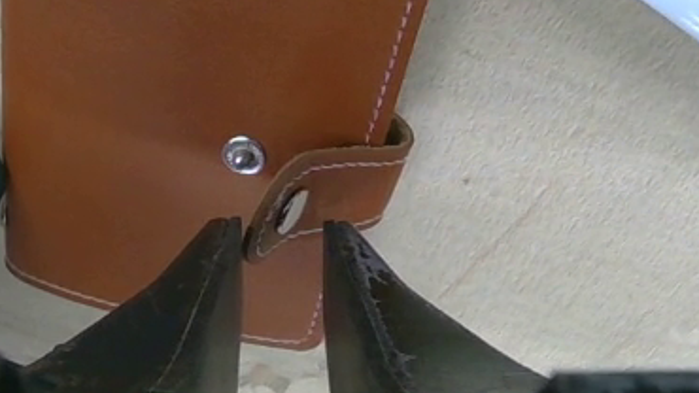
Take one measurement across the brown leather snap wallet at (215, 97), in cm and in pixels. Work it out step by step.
True size ~ 8.4 cm
Edges: (0, 50), (415, 142)
Size in pixels = sqrt((415 - 0)**2 + (142 - 50)**2) = 425 px
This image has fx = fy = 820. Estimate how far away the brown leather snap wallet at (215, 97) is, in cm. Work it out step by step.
Depth = focal length * true size / size in pixels = 820 * 8.4 / 425 = 16.2 cm
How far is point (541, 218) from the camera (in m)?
0.183
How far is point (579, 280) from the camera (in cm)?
19.1
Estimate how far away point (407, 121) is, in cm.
17.4
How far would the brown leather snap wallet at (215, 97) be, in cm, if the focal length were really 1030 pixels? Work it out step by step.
Depth = focal length * true size / size in pixels = 1030 * 8.4 / 425 = 20.4 cm
